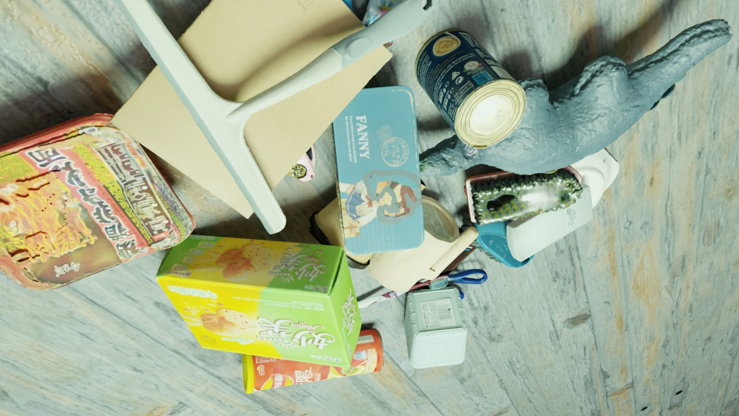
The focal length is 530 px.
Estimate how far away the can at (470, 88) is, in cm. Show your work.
Opposite edges: (426, 41), (509, 134)
True span parallel to the image plane ≈ 12.6 cm
Span in the image = √((509 - 426)² + (134 - 41)²) = 125 px
Depth = focal length × true span / span in the image = 530 × 12.6 / 125 = 53.4 cm
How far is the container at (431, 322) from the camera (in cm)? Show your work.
Opposite edges: (437, 289), (437, 366)
True span parallel to the image plane ≈ 11.9 cm
Span in the image = 366 - 289 = 77 px
Depth = focal length × true span / span in the image = 530 × 11.9 / 77 = 81.9 cm
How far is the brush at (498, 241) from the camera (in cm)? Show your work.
Opposite edges: (475, 224), (532, 258)
True span parallel to the image plane ≈ 9.4 cm
Span in the image = √((532 - 475)² + (258 - 224)²) = 66 px
Depth = focal length × true span / span in the image = 530 × 9.4 / 66 = 75.5 cm
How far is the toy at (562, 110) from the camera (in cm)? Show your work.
Opposite edges: (421, 169), (729, 28)
True span parallel to the image plane ≈ 38.9 cm
Span in the image = √((729 - 421)² + (169 - 28)²) = 339 px
Depth = focal length × true span / span in the image = 530 × 38.9 / 339 = 60.8 cm
